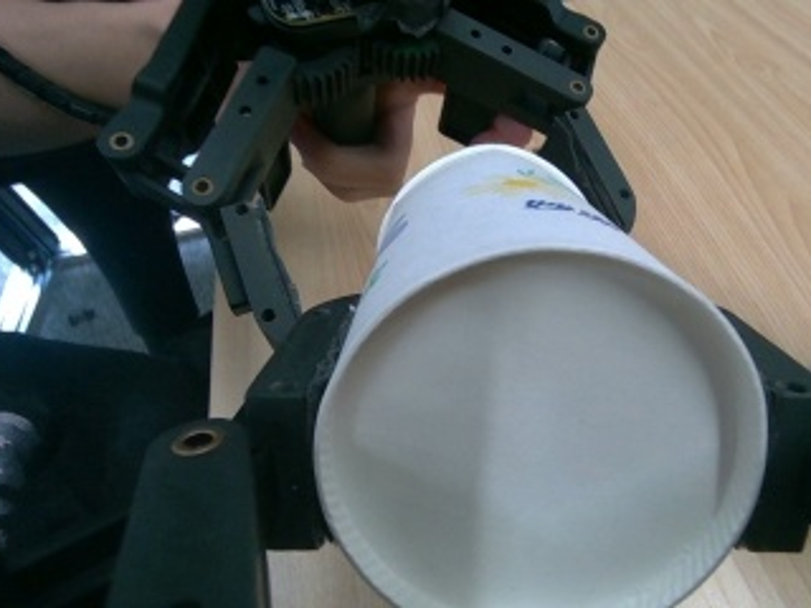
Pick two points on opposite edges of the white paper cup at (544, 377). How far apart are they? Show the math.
True size ≈ 5.3 cm
Endpoints: (335, 377), (756, 377)
Size in the image = 756 - 335 = 421 px
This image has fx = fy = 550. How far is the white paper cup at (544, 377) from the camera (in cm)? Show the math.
Distance from the camera = focal length · true size / size in the image = 550 · 5.3 / 421 = 6.9 cm
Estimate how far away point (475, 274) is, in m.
0.07
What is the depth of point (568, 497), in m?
0.07
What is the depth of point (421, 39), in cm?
16.7
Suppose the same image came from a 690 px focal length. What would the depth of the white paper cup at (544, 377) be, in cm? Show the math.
Distance from the camera = focal length · true size / size in the image = 690 · 5.3 / 421 = 8.7 cm
